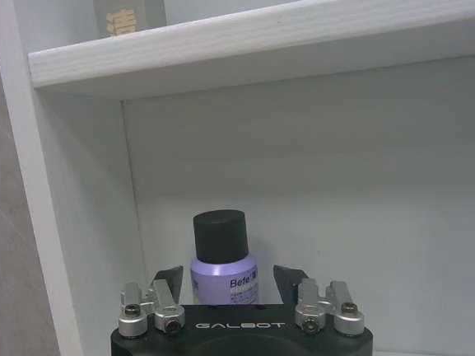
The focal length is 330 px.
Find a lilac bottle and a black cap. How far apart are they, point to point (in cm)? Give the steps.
Lilac bottle: at (223, 268), depth ≈ 19.1 cm
Black cap: at (221, 242), depth ≈ 19.0 cm
Offset across the image ≈ 1.5 cm
Depth offset = 19.1 - 19.0 = 0.1 cm
Distance = √(offset across the image² + depth offset²) = √(1.5² + 0.1²) = 1.5 cm
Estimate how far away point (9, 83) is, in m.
0.163
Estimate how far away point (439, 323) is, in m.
0.227
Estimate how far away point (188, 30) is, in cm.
14.6
